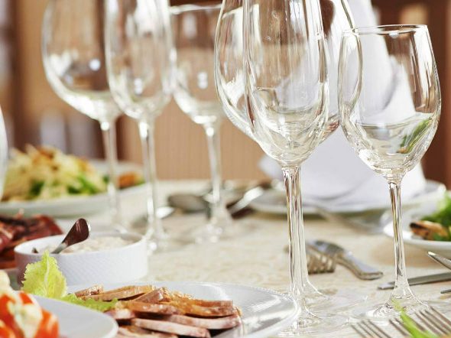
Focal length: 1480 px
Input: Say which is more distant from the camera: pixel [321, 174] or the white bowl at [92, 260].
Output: pixel [321, 174]
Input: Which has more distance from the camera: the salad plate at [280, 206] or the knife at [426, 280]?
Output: salad plate
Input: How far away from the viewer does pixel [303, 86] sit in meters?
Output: 1.07
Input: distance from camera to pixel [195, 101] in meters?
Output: 1.53
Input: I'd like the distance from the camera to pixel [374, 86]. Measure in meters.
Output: 1.04
